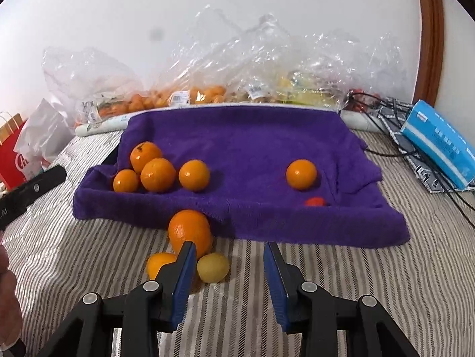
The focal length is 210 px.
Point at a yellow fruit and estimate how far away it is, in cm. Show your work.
Position in the image: (213, 267)
Edges: (212, 252), (214, 283)
Size in pixels = sqrt((214 - 212)^2 + (283 - 252)^2) = 31 px
True size: about 2.4 cm
Distance from the camera = focal length * true size / size in pixels = 210 * 2.4 / 31 = 16.3 cm
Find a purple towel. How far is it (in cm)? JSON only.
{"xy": [243, 140], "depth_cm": 29.5}
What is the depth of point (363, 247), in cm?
16.5
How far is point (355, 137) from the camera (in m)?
0.228
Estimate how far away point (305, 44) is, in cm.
30.5
